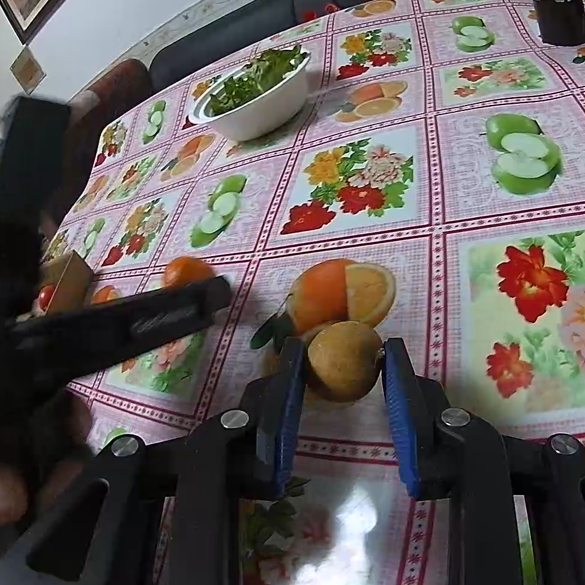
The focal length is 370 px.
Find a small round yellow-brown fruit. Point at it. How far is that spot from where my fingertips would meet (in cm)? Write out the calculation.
Where the fingertips would meet: pixel (344, 355), depth ≈ 12.9 cm
Small round yellow-brown fruit: pixel (342, 369), depth ≈ 10.9 cm
Ahead = object depth − fingertip depth = 10.9 − 12.9 = -2.0 cm
Right of the fingertips ≈ -0.1 cm
Down from the fingertips ≈ -0.1 cm
Distance = √(ahead² + right² + down²) = √((-2.0)² + (-0.1)² + (-0.1)²) = 2.0 cm
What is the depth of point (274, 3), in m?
1.24
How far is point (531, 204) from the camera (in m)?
0.19
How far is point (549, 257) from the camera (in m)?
0.16
